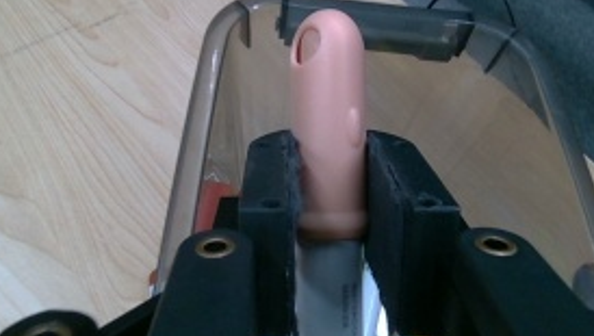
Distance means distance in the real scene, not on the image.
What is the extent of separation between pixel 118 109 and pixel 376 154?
281mm

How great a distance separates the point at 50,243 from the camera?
0.284 m

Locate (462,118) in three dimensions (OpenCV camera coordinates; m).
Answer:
(0.095, -0.029, 0.270)

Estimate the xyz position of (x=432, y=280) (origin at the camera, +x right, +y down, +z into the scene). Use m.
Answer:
(0.022, 0.018, 0.077)

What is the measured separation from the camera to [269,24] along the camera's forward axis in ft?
0.756

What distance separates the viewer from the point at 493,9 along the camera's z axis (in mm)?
1394

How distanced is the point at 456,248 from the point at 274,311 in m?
0.030

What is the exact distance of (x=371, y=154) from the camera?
0.326 feet

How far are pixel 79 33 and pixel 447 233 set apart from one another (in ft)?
1.199

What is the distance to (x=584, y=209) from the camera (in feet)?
0.607

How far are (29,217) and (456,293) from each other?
0.945 feet

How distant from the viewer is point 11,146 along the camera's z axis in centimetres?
31.1

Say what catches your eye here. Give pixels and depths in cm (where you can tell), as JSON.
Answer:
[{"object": "peach-pink cap", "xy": [326, 94], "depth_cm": 10.2}, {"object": "clear plastic bin", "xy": [202, 94]}]

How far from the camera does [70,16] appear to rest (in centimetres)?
36.9

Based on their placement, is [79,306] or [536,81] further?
[79,306]

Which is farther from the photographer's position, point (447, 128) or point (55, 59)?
point (55, 59)

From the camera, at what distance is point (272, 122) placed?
0.294 metres

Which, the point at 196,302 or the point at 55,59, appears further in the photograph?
the point at 55,59
